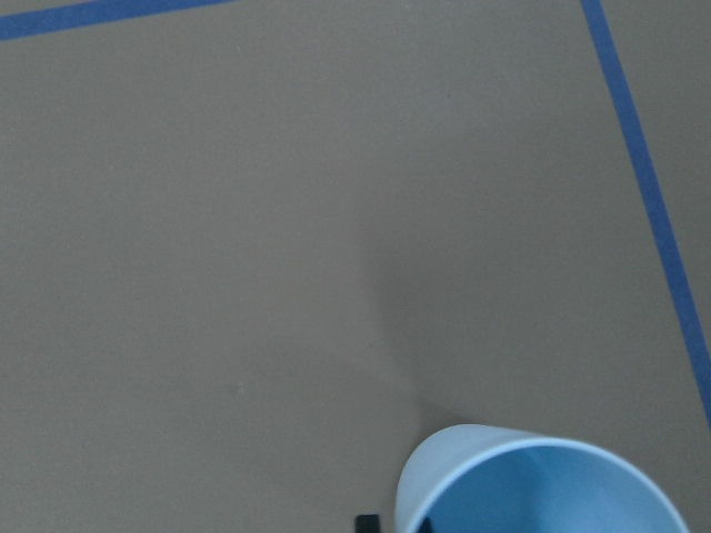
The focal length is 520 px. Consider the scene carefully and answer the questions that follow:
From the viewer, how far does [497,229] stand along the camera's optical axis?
8.86 inches

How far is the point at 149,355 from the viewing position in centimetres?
20.1

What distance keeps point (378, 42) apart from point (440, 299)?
0.12 metres

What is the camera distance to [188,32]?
0.700 feet

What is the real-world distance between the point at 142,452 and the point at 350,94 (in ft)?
0.55

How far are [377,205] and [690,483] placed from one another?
0.610 ft

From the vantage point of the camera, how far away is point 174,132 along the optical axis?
0.21 meters

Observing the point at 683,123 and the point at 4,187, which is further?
the point at 683,123

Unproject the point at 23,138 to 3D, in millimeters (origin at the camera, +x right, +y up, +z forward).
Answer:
(-130, 51, 201)

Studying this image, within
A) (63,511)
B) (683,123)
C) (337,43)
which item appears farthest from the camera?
(683,123)

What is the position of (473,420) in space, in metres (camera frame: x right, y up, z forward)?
(0.050, -0.064, 0.216)

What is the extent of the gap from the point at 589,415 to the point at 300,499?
12.8 cm

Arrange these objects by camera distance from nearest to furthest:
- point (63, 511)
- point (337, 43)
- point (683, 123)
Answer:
point (63, 511) < point (337, 43) < point (683, 123)

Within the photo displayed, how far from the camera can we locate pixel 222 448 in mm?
201

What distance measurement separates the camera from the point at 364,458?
209 mm

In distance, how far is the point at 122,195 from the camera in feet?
0.67

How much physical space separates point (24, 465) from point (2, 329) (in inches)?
2.03

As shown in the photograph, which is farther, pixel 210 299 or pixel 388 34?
pixel 388 34

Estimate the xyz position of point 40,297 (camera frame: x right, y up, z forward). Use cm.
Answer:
(-12.0, -1.1, 19.7)

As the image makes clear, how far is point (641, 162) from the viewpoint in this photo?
0.781 feet

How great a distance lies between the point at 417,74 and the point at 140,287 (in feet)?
0.48

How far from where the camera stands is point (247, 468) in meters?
0.20

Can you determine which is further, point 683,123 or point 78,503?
point 683,123
